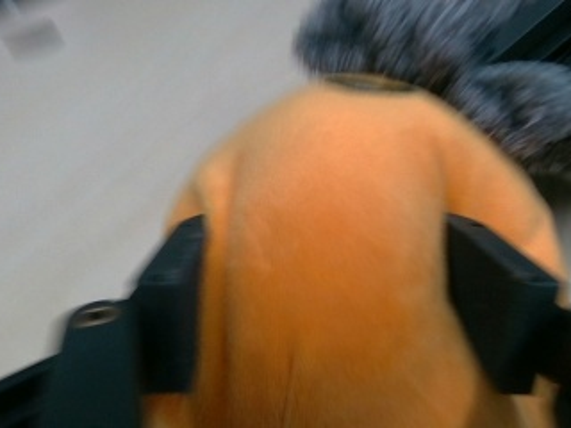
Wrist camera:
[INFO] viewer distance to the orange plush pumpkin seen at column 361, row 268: 85 millimetres
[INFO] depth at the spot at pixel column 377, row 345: 81 millimetres
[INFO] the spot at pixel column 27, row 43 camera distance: 359 millimetres
